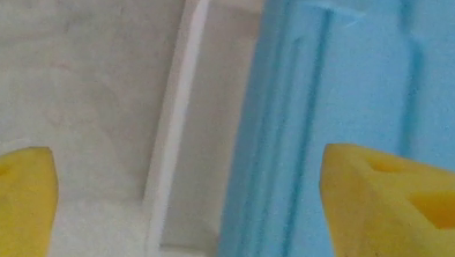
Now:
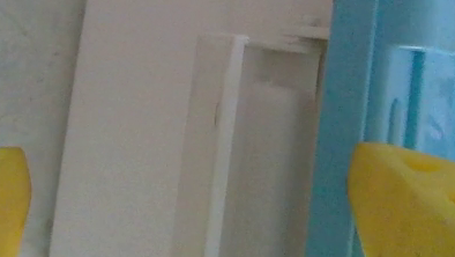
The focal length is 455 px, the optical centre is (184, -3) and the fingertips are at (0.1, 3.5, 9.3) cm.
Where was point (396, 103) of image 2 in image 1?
[298, 43]
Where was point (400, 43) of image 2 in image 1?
out of view
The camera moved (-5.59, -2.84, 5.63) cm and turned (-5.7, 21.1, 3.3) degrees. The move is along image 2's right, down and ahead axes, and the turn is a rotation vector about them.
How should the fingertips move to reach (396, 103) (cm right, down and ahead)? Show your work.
Same point in image 1: (298, 43)
Lens distortion: small
Corrected for the turn = (298, 43) rotated by (5.7, -21.1, -3.3) degrees = (129, -5)
Shift in x = 129 − 396 = -267 px
Pixels from centre = 129 − 184 = -55 px
Depth = (focal length × move right − pixels from centre × move ahead) ÷ shift = (455 × (-5.59) − (-55) × 5.63) ÷ (-267) = (-2543.45 − (-309.65)) ÷ (-267) = -2233.8 ÷ (-267) = 8.4 cm
Right of the camera = (x − centre x) × depth ÷ focal length = (396 − 184) × 8.4 ÷ 455 = 3.9 cm
Down from the camera = (y − centre y) × depth ÷ focal length = (103 − (-3)) × 8.4 ÷ 455 = 2.0 cm
Offset = (right, down, depth) − fingertips = (3.9, 2.0, 8.4) − (0.1, 3.5, 9.3) = (3.8, -1.5, -0.9) cm
Between the fingers? maybe
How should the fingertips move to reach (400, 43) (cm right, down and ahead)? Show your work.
Same point in image 1: out of view, so can't triangulate
Estimated depth ≈ 9.1 cm
Right of the camera = (x − centre x) × depth ÷ focal length = (400 − 184) × 9.1 ÷ 455 = 4.3 cm
Down from the camera = (y − centre y) × depth ÷ focal length = (43 − (-3)) × 9.1 ÷ 455 = 0.9 cm
Offset = (right, down, depth) − fingertips = (4.3, 0.9, 9.1) − (0.1, 3.5, 9.3) = (4.2, -2.6, -0.2) cm
Between the fingers? no
